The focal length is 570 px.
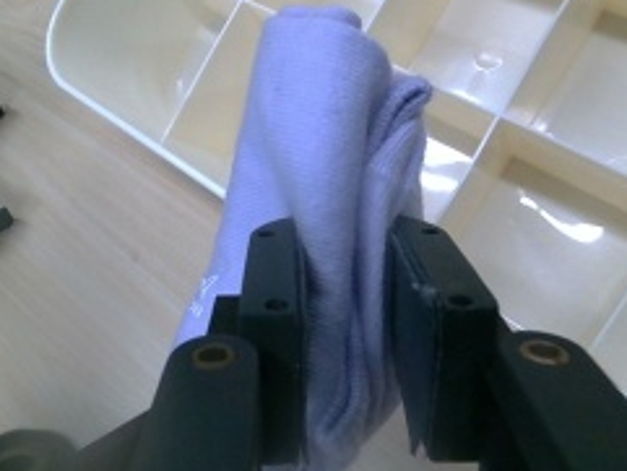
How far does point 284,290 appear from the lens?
0.078 m

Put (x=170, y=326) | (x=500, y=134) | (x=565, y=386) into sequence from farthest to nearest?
(x=170, y=326) > (x=500, y=134) > (x=565, y=386)

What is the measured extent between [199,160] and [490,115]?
10.6 cm

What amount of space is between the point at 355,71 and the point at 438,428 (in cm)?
5.8

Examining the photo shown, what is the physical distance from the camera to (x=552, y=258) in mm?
211

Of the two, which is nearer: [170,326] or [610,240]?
[610,240]

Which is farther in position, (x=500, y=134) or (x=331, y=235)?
(x=500, y=134)

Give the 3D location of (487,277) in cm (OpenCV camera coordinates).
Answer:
(6.7, 1.6, 22.0)

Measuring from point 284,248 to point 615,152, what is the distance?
166 mm

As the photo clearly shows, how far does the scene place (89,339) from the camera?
0.300m

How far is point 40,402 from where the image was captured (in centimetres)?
30.9

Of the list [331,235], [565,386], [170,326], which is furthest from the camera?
[170,326]

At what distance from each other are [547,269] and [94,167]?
238 millimetres

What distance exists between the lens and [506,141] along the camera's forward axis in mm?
199

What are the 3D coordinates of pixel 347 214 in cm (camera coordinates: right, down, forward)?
(0.6, -0.4, 9.6)

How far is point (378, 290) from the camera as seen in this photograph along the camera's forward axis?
0.324ft

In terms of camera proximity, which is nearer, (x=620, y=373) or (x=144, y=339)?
(x=620, y=373)

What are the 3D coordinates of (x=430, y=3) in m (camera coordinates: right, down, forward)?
(0.047, -0.093, 0.227)

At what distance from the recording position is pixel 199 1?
0.891ft

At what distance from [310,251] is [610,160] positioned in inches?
6.23

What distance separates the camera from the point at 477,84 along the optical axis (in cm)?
23.0

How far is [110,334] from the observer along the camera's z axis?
29.5 cm

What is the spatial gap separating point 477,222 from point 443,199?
0.054ft
